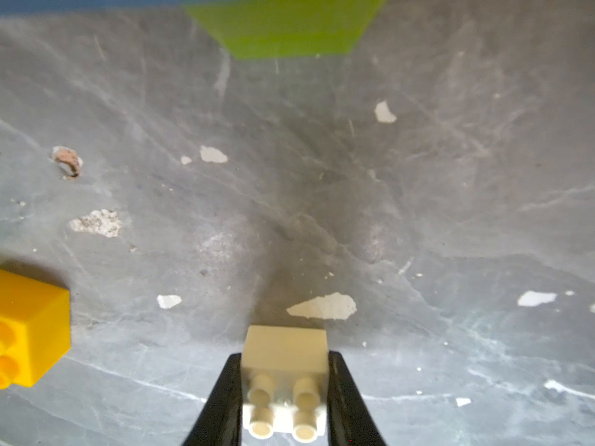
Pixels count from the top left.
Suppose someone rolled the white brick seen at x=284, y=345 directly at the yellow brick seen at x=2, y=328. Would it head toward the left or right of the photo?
left

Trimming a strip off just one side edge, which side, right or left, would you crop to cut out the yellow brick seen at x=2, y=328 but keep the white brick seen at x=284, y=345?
left

